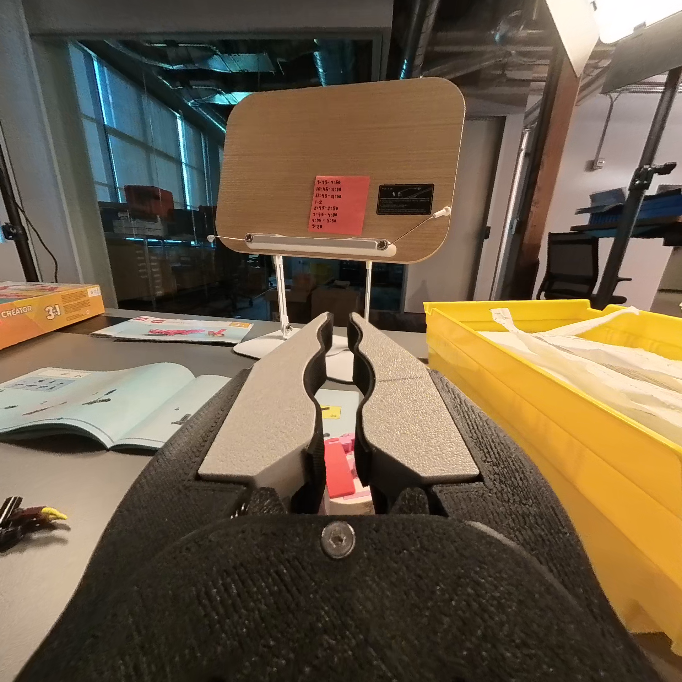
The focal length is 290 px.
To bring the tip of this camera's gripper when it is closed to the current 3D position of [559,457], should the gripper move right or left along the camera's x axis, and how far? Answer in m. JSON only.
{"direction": "right", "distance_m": 0.118}

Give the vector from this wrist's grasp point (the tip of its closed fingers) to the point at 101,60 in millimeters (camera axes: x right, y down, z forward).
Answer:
(-2725, -3167, 3096)

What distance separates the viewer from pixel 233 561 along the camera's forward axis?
0.156ft

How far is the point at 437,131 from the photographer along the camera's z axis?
0.360m

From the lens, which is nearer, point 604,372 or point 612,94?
point 604,372

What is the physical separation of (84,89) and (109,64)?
1.832 feet

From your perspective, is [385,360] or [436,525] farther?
[385,360]

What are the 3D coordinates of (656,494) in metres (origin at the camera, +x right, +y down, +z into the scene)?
(0.116, 0.057, 0.105)

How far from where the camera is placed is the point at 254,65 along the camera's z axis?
3.123m

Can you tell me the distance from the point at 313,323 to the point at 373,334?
0.085 ft

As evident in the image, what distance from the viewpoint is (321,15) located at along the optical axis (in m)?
2.145

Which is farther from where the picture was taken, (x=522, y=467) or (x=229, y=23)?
(x=229, y=23)

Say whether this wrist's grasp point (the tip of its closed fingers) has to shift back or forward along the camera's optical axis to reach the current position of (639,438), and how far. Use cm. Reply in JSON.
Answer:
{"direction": "back", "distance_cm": 4.5}

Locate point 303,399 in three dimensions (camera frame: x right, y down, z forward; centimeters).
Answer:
(-1.1, 1.7, 8.4)

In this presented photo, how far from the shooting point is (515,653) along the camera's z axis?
3.9cm

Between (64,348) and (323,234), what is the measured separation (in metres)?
0.405

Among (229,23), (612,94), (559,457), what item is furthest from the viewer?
(612,94)

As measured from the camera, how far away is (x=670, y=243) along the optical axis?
151.3cm

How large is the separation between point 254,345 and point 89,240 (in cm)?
359.1

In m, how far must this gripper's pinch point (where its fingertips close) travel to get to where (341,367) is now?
0.245

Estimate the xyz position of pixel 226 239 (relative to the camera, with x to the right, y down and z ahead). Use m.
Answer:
(-0.174, -0.155, 0.435)

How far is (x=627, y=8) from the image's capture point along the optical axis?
0.460 metres

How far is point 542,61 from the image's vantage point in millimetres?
2670

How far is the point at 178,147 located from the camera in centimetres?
457.8

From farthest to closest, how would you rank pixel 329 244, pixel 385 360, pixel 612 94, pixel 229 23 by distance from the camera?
pixel 612 94 > pixel 229 23 > pixel 329 244 > pixel 385 360

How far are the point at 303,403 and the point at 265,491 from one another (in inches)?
1.04

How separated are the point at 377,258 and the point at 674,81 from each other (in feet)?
1.950
